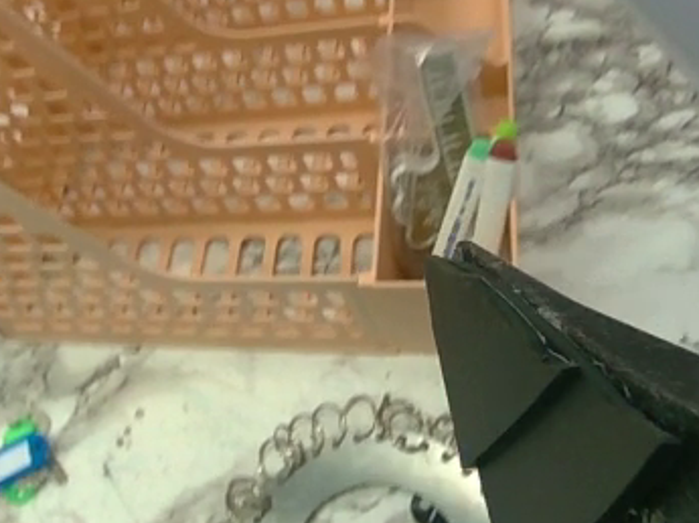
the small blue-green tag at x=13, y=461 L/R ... Left.
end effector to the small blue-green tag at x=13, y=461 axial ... 8.2 centimeters.
